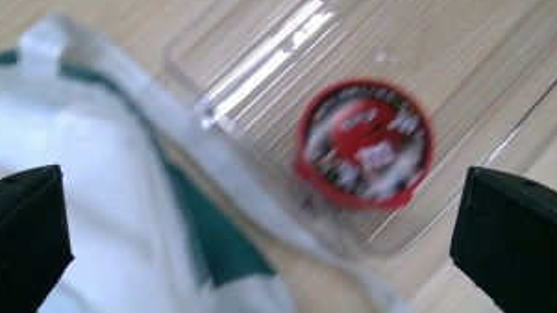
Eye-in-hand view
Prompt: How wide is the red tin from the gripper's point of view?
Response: roughly 7.2 centimeters

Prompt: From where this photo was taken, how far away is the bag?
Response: roughly 23.9 centimeters

